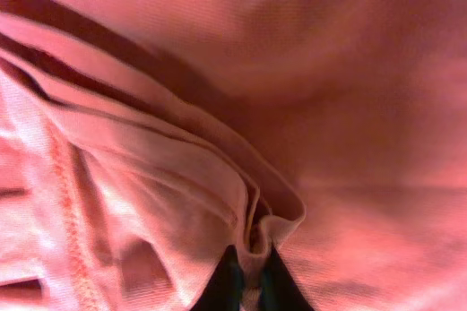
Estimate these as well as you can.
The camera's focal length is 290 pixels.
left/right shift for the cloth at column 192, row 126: Left by 20 mm
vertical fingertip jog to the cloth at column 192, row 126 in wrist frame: Up by 39 mm
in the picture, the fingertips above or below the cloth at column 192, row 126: Below
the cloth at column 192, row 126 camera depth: 104 mm
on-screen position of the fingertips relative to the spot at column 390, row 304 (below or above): Above
